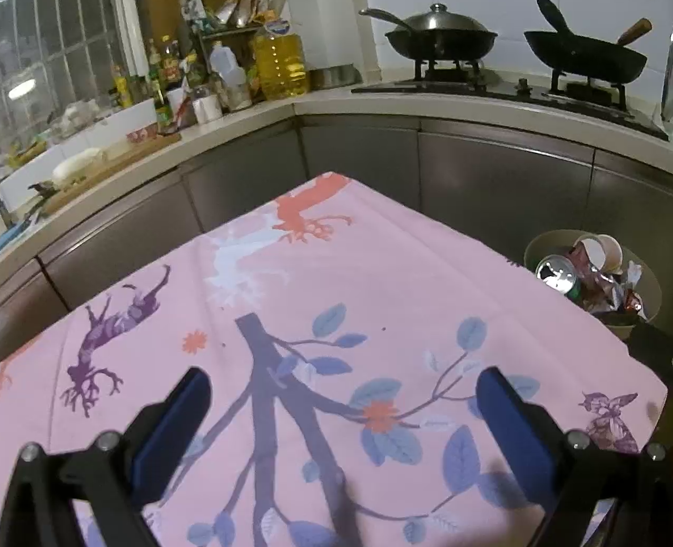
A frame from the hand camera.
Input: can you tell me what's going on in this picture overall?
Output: it's a kitchen seen from just above a table covered with a pink cloth printed with deer, branches and leaves. behind it a counter runs around the corner, with bottles and jars on the left and two pans on a stove on the right. a bin full of trash sits off to the right of the table.
Input: I want to know how far the oil jug seen at column 280, row 57 is from the camera.
Output: Estimated at 90.5 centimeters.
Input: Pick the farther one: the kitchen counter seen at column 338, row 105 or the spot at column 439, row 314.
Output: the kitchen counter seen at column 338, row 105
Input: I want to know how far the pink floral tablecloth seen at column 285, row 279 is from the camera.
Output: Somewhere near 36.3 centimeters.
Input: As seen in the photo, which lies farther from the camera: the spot at column 258, row 128 or the spot at column 194, row 274?
Output: The spot at column 258, row 128, I'd say.
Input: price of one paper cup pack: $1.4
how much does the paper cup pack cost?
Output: $1.4
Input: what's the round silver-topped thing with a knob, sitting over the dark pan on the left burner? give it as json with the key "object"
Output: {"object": "pan lid"}
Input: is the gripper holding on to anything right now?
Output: no, its jaws are open and empty.
